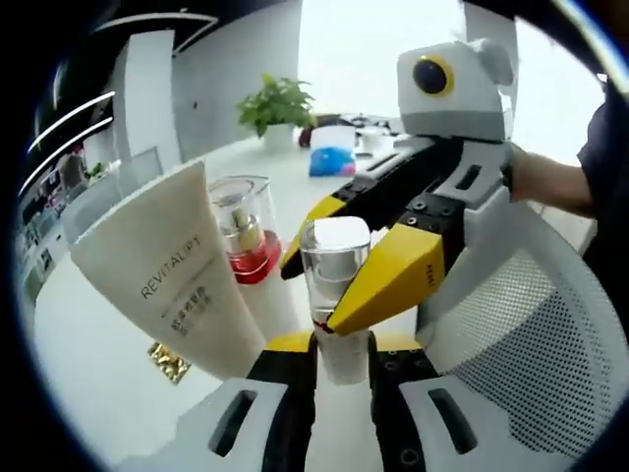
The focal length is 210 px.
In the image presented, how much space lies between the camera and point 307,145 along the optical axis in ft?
2.959

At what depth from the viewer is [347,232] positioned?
3.06 inches

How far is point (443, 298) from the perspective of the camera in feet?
0.711

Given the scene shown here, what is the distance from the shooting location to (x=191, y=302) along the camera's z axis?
64mm

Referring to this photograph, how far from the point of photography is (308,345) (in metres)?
0.092

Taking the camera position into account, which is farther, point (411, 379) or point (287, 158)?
point (287, 158)

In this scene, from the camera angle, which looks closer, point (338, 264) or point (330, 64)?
point (338, 264)

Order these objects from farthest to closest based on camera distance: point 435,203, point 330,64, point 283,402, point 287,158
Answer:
point 330,64 → point 287,158 → point 435,203 → point 283,402

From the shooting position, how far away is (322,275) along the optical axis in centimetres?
7.6

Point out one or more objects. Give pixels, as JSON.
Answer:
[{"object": "gold packet", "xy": [168, 363]}]

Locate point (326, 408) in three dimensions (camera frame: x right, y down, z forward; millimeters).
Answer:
(-8, 146, 141)

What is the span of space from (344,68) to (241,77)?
1.256 m

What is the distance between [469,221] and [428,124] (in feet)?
0.265

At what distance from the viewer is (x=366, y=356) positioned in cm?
10.2

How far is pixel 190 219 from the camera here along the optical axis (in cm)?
6.3

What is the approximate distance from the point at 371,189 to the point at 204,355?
117 millimetres

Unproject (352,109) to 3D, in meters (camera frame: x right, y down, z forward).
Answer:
(0.175, -1.379, 1.856)

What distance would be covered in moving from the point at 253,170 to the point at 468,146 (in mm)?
673
